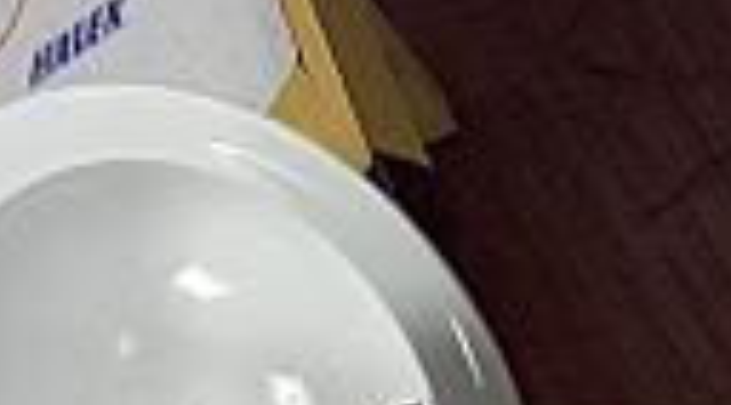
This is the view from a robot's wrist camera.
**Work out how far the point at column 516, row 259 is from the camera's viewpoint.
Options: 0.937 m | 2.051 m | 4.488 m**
0.937 m

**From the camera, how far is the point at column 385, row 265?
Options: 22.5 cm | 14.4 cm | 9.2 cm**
14.4 cm

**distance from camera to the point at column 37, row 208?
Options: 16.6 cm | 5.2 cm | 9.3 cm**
16.6 cm

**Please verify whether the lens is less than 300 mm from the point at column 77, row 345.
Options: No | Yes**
Yes

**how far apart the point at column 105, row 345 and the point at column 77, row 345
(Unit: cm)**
0.9 cm

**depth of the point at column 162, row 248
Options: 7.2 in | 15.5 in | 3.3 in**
7.2 in

